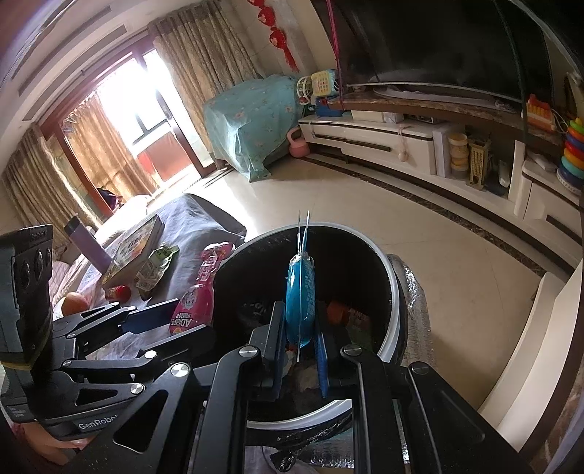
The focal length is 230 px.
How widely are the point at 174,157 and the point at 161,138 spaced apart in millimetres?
395

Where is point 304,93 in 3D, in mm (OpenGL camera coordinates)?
(63, 1146, -1356)

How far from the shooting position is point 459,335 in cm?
47.2

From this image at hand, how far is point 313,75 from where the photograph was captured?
3.890ft

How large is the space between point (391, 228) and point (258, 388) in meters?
0.90

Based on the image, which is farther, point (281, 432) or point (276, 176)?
point (276, 176)

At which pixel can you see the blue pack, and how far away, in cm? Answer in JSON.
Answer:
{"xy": [301, 292], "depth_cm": 10.3}

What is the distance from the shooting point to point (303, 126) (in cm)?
150.2

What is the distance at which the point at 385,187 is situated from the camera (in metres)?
1.04

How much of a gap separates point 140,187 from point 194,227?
3.52 m

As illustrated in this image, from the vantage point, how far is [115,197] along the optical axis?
2473 millimetres

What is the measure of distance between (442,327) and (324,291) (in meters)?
0.49

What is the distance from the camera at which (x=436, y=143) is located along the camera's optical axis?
0.70 m

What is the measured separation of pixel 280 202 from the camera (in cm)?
132.4

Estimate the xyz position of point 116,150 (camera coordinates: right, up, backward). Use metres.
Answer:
(-2.771, 1.533, -2.396)

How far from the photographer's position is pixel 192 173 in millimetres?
2728

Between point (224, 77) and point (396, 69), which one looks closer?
point (396, 69)

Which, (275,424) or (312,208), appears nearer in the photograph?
(275,424)
